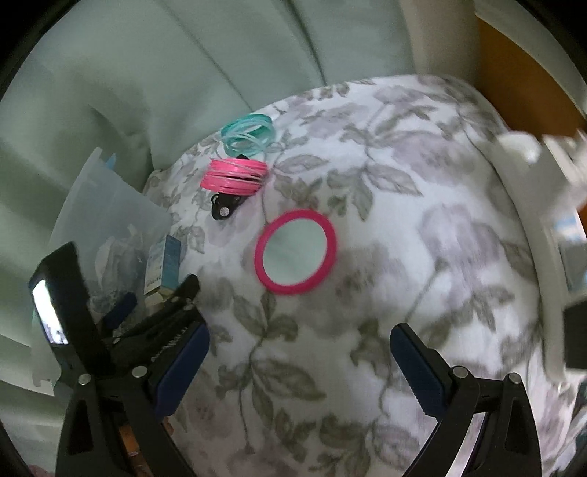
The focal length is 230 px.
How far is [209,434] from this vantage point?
0.148 meters

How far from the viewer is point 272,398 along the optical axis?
0.140 m

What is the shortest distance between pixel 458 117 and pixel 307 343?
9.96 inches

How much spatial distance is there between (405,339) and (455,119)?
21.5 cm

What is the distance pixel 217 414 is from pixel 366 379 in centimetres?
13.3

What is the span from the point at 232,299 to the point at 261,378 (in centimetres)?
7.3

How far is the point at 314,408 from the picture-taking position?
12.6 centimetres

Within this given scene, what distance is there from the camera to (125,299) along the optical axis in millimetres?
200

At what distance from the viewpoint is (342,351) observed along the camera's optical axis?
13.3 centimetres

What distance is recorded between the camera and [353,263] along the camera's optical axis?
0.499 ft

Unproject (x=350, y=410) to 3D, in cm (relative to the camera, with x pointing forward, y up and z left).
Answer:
(11.5, -9.5, -3.4)

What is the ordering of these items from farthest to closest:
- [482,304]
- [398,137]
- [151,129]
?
[151,129]
[398,137]
[482,304]

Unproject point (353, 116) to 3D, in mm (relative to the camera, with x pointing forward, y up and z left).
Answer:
(208, 157, -63)

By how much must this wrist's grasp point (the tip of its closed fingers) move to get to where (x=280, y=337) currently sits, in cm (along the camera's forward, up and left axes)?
(2.7, -2.1, 1.3)

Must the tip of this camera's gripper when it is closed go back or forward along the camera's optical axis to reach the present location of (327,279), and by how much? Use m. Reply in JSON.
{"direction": "forward", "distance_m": 0.028}

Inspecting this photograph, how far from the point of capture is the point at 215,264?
0.216 m

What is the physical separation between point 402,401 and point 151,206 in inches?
13.66

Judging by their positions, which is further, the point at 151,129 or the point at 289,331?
the point at 151,129

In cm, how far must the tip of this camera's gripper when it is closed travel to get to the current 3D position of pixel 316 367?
3.8

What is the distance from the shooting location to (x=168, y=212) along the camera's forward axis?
0.290 meters

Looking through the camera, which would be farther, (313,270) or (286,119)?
(286,119)

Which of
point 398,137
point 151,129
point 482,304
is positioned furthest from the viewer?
point 151,129

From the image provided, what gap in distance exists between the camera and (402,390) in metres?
0.107

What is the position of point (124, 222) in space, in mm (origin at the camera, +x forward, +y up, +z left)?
(221, 45, 218)

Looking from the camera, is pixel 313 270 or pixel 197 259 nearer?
pixel 313 270

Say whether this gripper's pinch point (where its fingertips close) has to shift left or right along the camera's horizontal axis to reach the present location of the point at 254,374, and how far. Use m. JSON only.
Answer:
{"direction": "left", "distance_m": 0.034}

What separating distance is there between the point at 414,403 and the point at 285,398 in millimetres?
87
